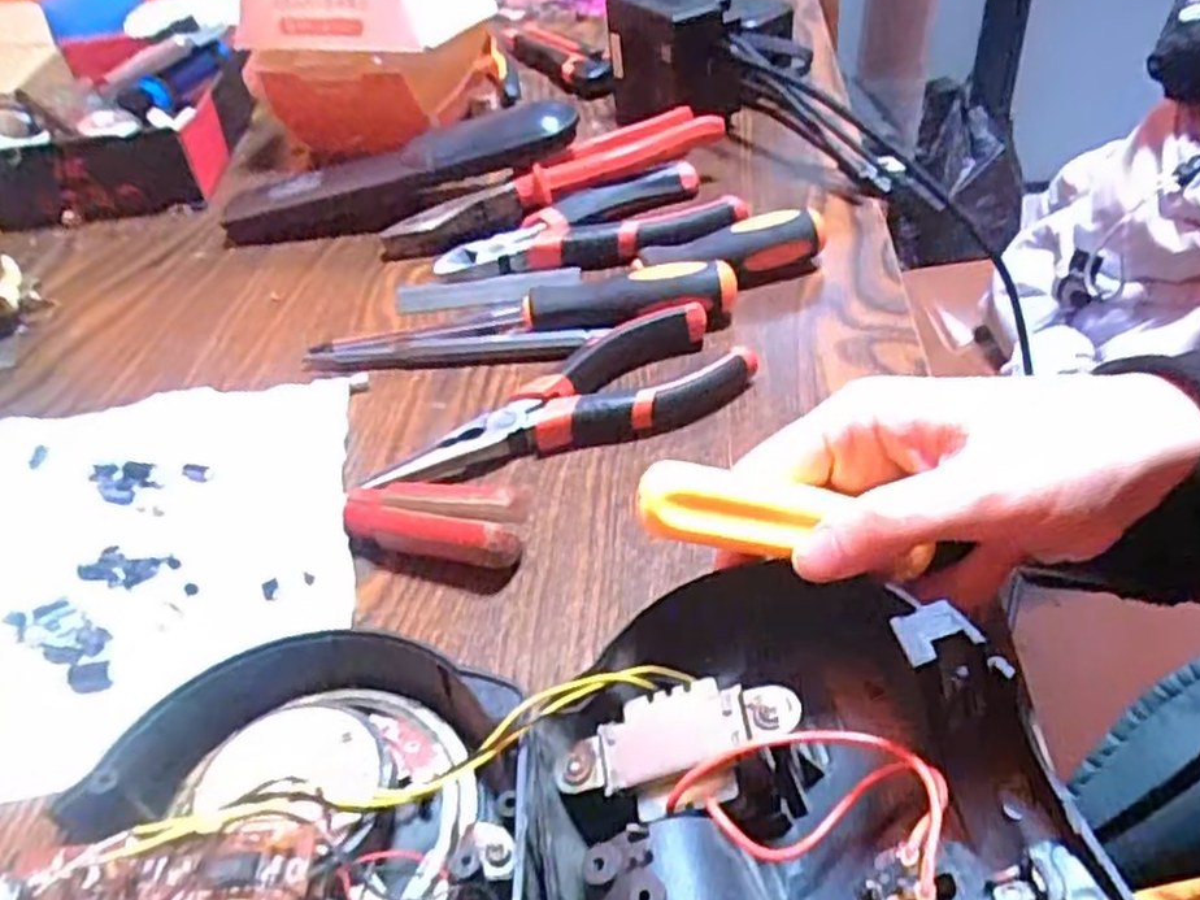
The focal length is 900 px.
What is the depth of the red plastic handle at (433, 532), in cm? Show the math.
Edge pixels: (343, 516), (520, 523)
Physical size across the view ≈ 6.1 cm
Size in the image = √((520 − 343)² + (523 − 516)²) = 177 px
Distance from the camera = focal length × physical size ÷ size in the image = 900 × 6.1 ÷ 177 = 31.0 cm
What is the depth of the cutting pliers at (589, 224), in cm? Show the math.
Edge pixels: (434, 272), (697, 193)
Physical size across the view ≈ 13.9 cm
Size in the image = √((697 − 434)² + (272 − 193)²) = 275 px
Distance from the camera = focal length × physical size ÷ size in the image = 900 × 13.9 ÷ 275 = 45.5 cm
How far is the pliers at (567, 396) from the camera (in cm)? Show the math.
Edge pixels: (365, 484), (702, 341)
Physical size across the view ≈ 14.5 cm
Size in the image = √((702 − 365)² + (484 − 341)²) = 366 px
Distance from the camera = focal length × physical size ÷ size in the image = 900 × 14.5 ÷ 366 = 35.7 cm
